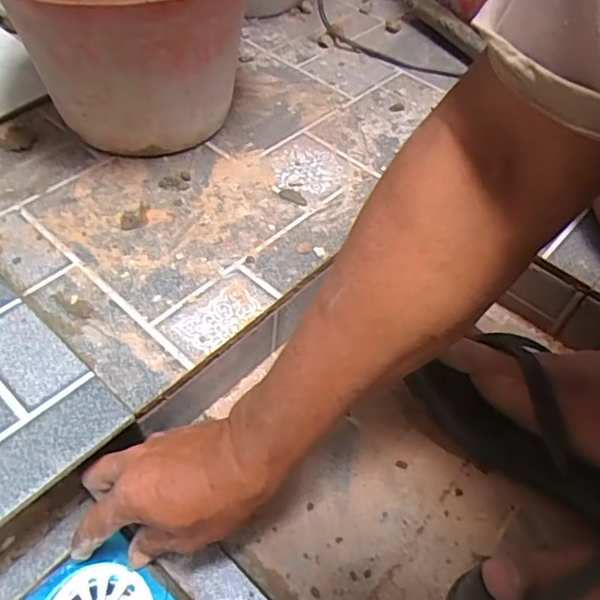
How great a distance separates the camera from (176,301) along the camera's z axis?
1.563 ft

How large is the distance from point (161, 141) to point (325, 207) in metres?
0.18

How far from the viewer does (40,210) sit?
0.53 meters

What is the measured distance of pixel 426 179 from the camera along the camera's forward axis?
0.992ft

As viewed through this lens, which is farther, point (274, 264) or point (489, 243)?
point (274, 264)

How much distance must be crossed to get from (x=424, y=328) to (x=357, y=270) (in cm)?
5.2

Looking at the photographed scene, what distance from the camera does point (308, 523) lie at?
453 millimetres

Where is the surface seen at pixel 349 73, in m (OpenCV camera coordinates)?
(0.066, -0.305, 0.739)

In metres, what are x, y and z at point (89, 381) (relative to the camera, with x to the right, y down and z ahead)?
(-0.160, 0.062, 0.424)

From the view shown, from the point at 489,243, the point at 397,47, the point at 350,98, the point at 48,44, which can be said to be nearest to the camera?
the point at 489,243

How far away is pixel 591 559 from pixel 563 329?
0.786 ft

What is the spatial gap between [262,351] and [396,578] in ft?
0.72

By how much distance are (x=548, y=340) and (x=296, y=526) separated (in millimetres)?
327

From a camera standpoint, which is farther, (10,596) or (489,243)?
(10,596)

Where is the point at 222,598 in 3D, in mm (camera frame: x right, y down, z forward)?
(-57, 220, 415)

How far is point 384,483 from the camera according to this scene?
0.48 meters

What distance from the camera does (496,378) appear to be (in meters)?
0.45

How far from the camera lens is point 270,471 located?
1.173ft

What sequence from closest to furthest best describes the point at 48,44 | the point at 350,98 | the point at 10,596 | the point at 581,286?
the point at 10,596 → the point at 48,44 → the point at 581,286 → the point at 350,98

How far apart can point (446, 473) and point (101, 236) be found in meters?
0.38

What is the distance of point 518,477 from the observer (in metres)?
0.48

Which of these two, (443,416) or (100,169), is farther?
(100,169)

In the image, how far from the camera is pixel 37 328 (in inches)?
17.66
